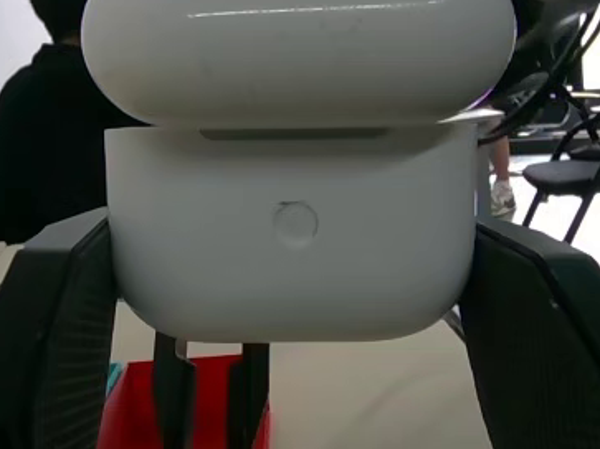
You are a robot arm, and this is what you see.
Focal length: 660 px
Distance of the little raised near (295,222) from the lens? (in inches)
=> The little raised near (295,222) sits about 3.4 inches away.
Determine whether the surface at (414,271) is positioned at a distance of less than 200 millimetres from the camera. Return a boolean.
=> True
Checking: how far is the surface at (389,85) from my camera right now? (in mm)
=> Maybe 74 millimetres.
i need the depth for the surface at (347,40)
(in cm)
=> Roughly 7.2 centimetres from the viewpoint.
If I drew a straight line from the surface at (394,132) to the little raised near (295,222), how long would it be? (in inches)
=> Approximately 0.7 inches.
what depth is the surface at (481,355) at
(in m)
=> 0.092 metres or so.
